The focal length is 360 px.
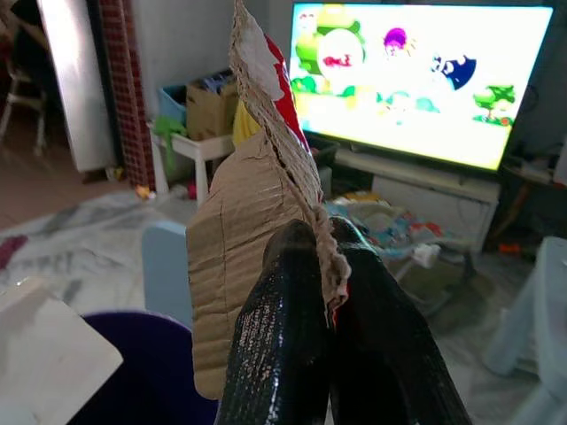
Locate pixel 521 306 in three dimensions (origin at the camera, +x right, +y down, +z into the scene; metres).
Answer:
(0.635, 0.259, 0.952)

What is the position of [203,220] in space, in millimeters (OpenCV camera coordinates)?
(-32, 5, 145)

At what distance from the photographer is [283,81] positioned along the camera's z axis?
0.431 ft

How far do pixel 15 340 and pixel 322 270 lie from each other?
0.35 metres

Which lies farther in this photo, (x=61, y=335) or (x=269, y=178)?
(x=61, y=335)

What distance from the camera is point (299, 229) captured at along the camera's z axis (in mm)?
77

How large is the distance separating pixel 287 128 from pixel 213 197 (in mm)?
49

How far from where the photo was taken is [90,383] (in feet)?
1.00

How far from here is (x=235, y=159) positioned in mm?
157

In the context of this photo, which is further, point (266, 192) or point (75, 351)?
point (75, 351)

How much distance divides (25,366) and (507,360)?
115.1 cm

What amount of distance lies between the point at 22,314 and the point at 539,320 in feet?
2.70

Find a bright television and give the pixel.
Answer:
(416, 81)

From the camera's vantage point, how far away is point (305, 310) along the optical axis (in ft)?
0.20

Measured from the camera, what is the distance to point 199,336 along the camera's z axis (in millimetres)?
139

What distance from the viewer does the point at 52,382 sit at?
0.30 m

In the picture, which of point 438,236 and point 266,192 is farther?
point 438,236

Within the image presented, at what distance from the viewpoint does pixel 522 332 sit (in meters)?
0.96
